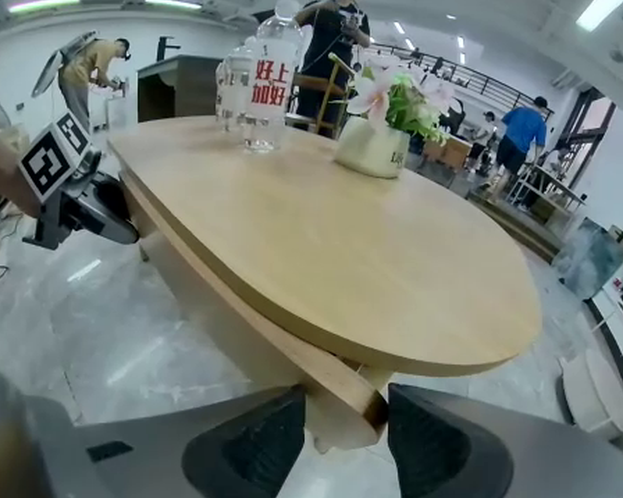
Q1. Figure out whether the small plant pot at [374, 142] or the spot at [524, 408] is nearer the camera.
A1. The small plant pot at [374, 142].

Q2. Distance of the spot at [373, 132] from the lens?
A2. 287mm.

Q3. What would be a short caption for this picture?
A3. Gripper at a wooden table in a busy workspace

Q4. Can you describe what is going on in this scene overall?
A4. A gripper is holding the edge of a wooden board beside a rounded wooden tabletop, with clear bottles and a pot of flowers on top. Another gripper with black-and-white square markers is on the left. Several people are standing or working in the bright, white-walled room behind.

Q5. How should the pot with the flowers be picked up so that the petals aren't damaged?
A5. Grip the pot, not the flowers

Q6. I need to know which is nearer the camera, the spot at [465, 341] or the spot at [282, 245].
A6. The spot at [465, 341].

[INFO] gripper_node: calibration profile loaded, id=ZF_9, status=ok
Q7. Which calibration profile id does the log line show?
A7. ZF_9

